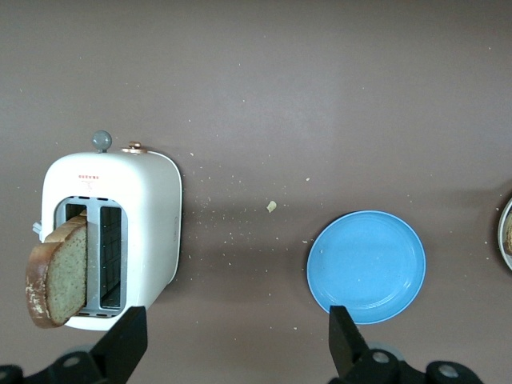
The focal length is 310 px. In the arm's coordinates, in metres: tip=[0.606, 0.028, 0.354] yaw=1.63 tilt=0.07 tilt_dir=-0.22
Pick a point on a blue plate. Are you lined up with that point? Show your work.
Blue plate: pixel (366, 263)
Going straight down, the gripper lands at: (256, 198)
Error right in the picture ≈ 0.185 m
Error up in the picture ≈ -0.116 m
Picture right, in the arm's axes = (cos(yaw), sin(yaw)) = (cos(1.63), sin(1.63)) = (-0.059, 0.998)
Picture up, in the arm's axes = (-sin(yaw), cos(yaw)) = (-0.998, -0.059)
Move = error right × picture right + error up × picture up = 0.185 × (-0.059, 0.998) + (-0.116) × (-0.998, -0.059) = (0.105, 0.191) m
Goal = tip + move = (0.606, 0.028) + (0.105, 0.191) = (0.711, 0.219) m
Length of the move = √(0.105² + 0.191²) = 0.218 m
Lined up (within 0.02 m)? 0.218 ≥ 0.02, so no
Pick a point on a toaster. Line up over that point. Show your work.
Toaster: pixel (126, 188)
Going straight down, the gripper lands at: (256, 198)
Error right in the picture ≈ -0.146 m
Error up in the picture ≈ 0.042 m
Picture right, in the arm's axes = (cos(yaw), sin(yaw)) = (cos(1.63), sin(1.63)) = (-0.059, 0.998)
Picture up, in the arm's axes = (-sin(yaw), cos(yaw)) = (-0.998, -0.059)
Move = error right × picture right + error up × picture up = -0.146 × (-0.059, 0.998) + 0.042 × (-0.998, -0.059) = (-0.033, -0.148) m
Goal = tip + move = (0.606, 0.028) + (-0.033, -0.148) = (0.573, -0.120) m
Length of the move = √((-0.033)² + (-0.148)²) = 0.152 m
Lined up already (within 0.02 m)? 0.152 ≥ 0.02, so no
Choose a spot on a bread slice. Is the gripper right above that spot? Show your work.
Bread slice: pixel (56, 287)
Going straight down, the gripper lands at: (256, 198)
Error right in the picture ≈ -0.204 m
Error up in the picture ≈ -0.053 m
Picture right, in the arm's axes = (cos(yaw), sin(yaw)) = (cos(1.63), sin(1.63)) = (-0.059, 0.998)
Picture up, in the arm's axes = (-sin(yaw), cos(yaw)) = (-0.998, -0.059)
Move = error right × picture right + error up × picture up = -0.204 × (-0.059, 0.998) + (-0.053) × (-0.998, -0.059) = (0.065, -0.200) m
Goal = tip + move = (0.606, 0.028) + (0.065, -0.200) = (0.671, -0.172) m
Length of the move = √(0.065² + (-0.200)²) = 0.210 m
Lined up (within 0.02 m)? 0.210 ≥ 0.02, so no
